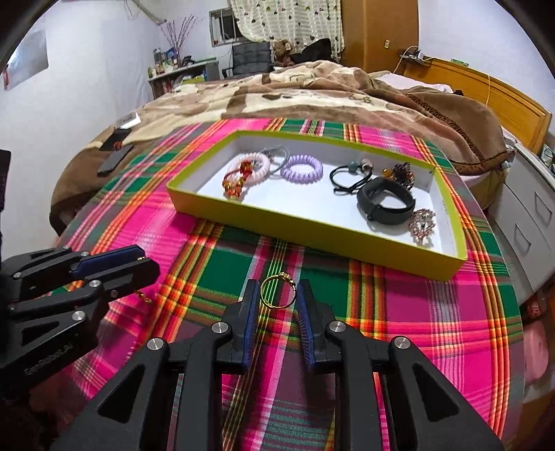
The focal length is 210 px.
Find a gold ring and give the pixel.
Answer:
(278, 292)

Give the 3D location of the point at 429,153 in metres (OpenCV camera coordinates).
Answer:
(0.283, -0.146, 0.298)

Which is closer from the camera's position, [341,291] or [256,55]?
[341,291]

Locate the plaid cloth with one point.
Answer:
(399, 312)

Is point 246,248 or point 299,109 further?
point 299,109

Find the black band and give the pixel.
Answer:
(387, 201)

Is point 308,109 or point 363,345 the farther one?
point 308,109

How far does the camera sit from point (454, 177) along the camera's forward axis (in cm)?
24.5

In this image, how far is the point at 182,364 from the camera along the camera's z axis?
0.06m

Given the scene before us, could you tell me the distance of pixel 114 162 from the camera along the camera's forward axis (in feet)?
1.60

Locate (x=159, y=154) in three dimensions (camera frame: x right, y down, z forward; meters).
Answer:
(-0.214, -0.143, 0.332)

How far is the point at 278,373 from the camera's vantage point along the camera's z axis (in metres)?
0.11

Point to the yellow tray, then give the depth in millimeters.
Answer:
(312, 231), 157 millimeters

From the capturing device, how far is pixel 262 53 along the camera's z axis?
5.786ft

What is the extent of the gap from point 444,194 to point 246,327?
0.23 m

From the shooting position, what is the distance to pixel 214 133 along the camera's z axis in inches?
14.65

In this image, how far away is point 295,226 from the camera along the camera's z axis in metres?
0.16

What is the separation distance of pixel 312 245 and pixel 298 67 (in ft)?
4.76

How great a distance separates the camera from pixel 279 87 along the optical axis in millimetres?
895

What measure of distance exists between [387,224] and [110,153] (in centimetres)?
79.7

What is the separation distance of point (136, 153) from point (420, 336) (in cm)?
73.0
